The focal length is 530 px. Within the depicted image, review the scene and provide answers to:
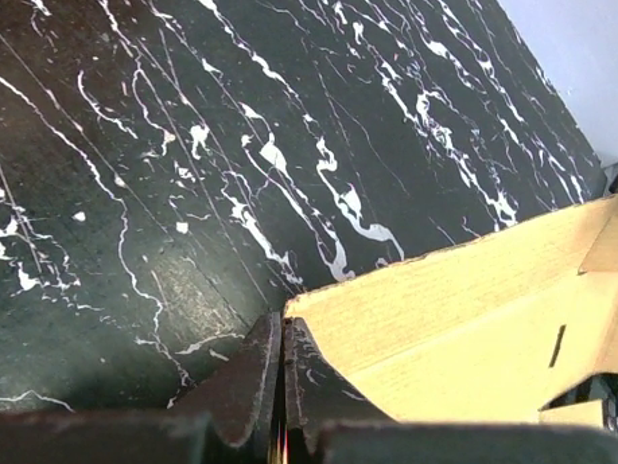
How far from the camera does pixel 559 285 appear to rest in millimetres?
247

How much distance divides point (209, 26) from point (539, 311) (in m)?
0.239

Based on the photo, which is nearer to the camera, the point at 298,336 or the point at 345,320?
the point at 298,336

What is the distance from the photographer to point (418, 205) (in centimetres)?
38.2

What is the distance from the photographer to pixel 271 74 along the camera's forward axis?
0.332 metres

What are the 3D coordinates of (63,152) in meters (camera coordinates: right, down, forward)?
(-0.109, -0.035, 0.231)

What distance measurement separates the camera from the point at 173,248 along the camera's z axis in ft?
0.813

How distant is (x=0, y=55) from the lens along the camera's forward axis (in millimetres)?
228

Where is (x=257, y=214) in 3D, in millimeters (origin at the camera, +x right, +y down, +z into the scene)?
(-28, -9, 288)

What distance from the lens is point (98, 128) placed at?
0.246 m

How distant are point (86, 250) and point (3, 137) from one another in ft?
0.191

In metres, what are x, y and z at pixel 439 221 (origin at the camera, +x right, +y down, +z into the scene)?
(0.096, -0.007, 0.392)

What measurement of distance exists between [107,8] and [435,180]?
253 mm

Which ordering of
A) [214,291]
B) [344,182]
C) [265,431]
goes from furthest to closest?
[344,182] > [214,291] > [265,431]

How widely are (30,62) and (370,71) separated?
0.242m

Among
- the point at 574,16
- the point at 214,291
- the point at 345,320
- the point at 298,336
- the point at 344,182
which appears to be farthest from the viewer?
the point at 574,16

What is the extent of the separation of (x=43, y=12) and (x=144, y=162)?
0.276ft

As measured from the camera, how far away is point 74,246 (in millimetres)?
220

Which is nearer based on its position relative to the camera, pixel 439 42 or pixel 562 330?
pixel 562 330

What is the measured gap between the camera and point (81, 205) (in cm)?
22.8

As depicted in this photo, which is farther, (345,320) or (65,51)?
(65,51)

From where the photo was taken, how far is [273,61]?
0.338m

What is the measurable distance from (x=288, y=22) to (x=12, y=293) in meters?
0.252
